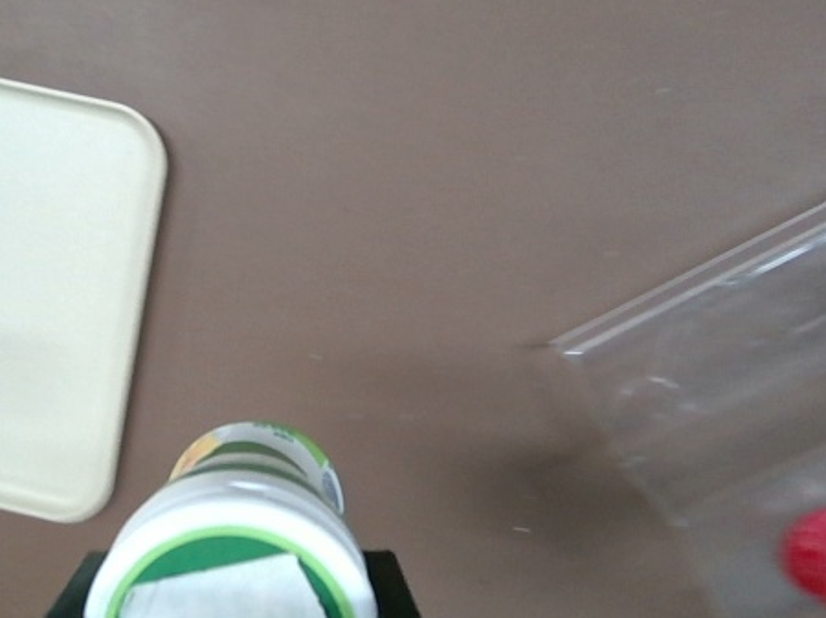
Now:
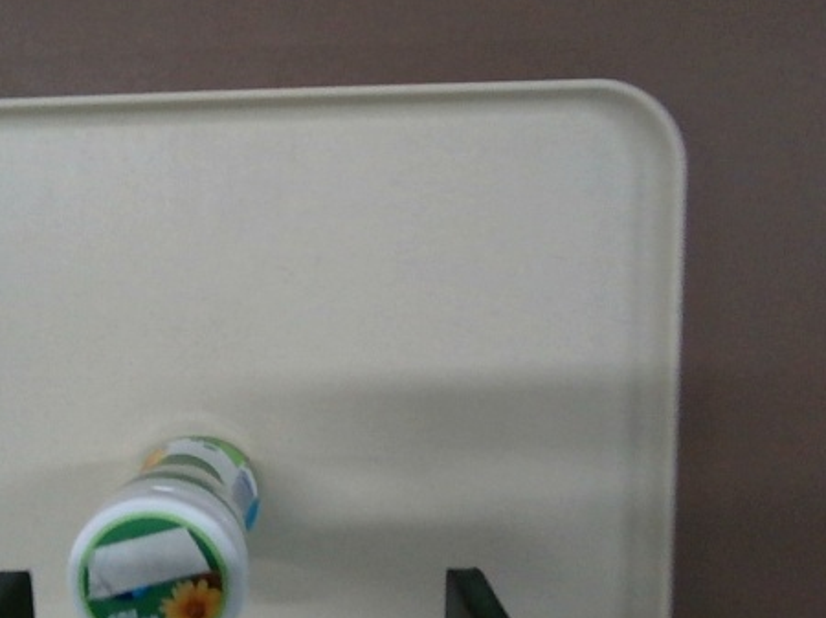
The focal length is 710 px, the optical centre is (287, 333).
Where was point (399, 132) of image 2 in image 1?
[2, 110]
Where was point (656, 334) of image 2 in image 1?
[144, 279]
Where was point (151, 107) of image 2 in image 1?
out of view
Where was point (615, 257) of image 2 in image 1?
[126, 223]
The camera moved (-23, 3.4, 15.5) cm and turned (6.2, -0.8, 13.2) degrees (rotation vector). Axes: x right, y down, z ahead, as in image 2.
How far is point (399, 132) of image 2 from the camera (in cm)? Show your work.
Match in image 1: (2, 110)
Lens distortion: small
With the camera's turn undone = (2, 110) rotated by (-6.2, 0.8, -13.2) degrees = (-14, 259)
Shift in x = -14 - 399 = -413 px
Pixels from centre = -14 - 287 = -301 px
Depth = (focal length * move right - pixels from centre * move ahead) / shift = (710 * (-23) - (-301) * 15.5) / (-413) = (-16330 - (-4665.5)) / (-413) = -11664.5 / (-413) = 28.2 cm
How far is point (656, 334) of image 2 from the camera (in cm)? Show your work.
Match in image 1: (144, 279)
Lens distortion: small
With the camera's turn undone = (144, 279) rotated by (-6.2, 0.8, -13.2) degrees = (154, 388)
Shift in x = 154 - 656 = -502 px
Pixels from centre = 154 - 287 = -133 px
Depth = (focal length * move right - pixels from centre * move ahead) / shift = (710 * (-23) - (-133) * 15.5) / (-502) = (-16330 - (-2061.5)) / (-502) = -14268.5 / (-502) = 28.4 cm
